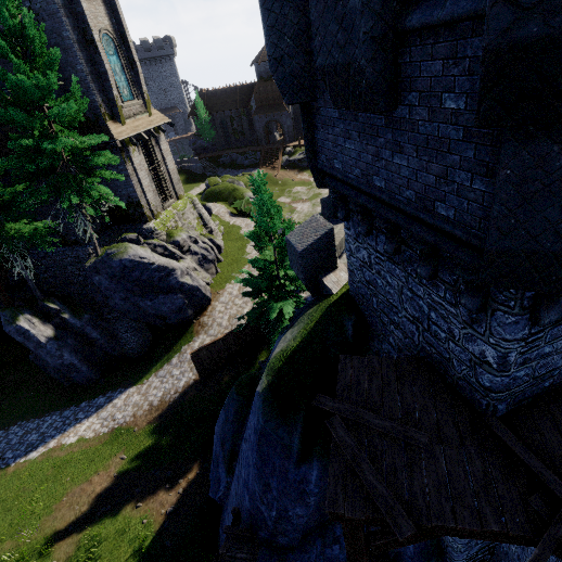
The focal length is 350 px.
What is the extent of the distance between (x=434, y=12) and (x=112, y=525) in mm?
20629

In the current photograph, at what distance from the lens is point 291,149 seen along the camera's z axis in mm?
56202

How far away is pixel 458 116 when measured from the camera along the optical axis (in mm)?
3570

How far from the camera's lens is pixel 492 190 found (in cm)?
344

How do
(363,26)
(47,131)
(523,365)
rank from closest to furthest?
(363,26)
(523,365)
(47,131)

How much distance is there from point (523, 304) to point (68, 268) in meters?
26.6

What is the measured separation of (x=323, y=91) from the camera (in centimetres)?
632

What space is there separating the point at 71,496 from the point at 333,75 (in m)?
21.8

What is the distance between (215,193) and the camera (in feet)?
140

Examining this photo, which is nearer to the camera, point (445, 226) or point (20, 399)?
point (445, 226)

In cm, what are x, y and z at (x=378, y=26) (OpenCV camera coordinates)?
(111, -290, 394)

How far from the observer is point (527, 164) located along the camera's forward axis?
9.89ft

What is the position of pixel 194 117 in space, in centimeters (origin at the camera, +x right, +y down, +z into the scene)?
(-1503, -2870, 6185)

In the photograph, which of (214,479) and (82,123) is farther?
(82,123)

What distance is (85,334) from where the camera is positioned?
23.9 m

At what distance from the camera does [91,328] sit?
24.0m

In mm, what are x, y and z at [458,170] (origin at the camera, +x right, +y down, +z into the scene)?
(1973, -1222, 3792)

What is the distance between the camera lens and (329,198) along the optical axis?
1304 centimetres

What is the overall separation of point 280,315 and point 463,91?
55.4 feet

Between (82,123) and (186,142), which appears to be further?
(186,142)

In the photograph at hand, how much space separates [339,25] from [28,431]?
26780 millimetres

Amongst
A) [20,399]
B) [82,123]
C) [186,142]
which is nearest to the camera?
[82,123]

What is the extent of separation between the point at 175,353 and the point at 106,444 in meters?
6.32
